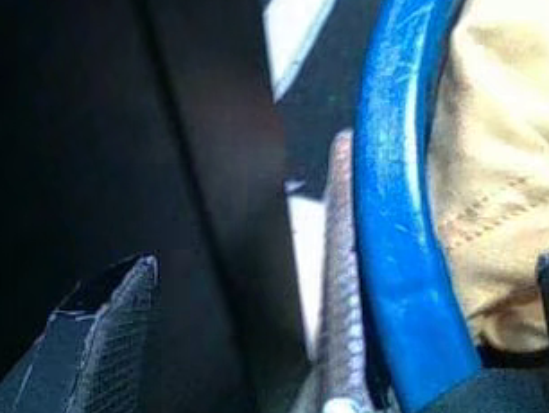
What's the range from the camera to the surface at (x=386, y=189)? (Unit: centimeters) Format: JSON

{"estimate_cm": 14.2}

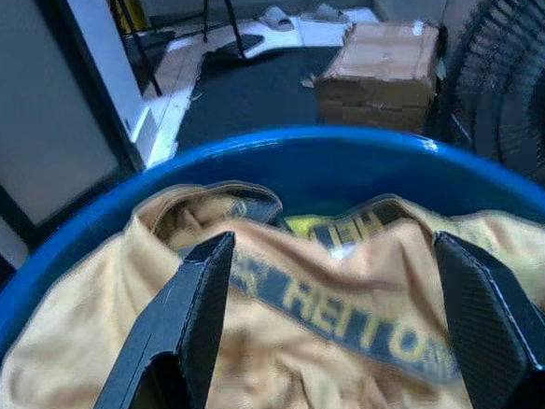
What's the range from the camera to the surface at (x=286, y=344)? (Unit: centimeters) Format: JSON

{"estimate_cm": 18.3}

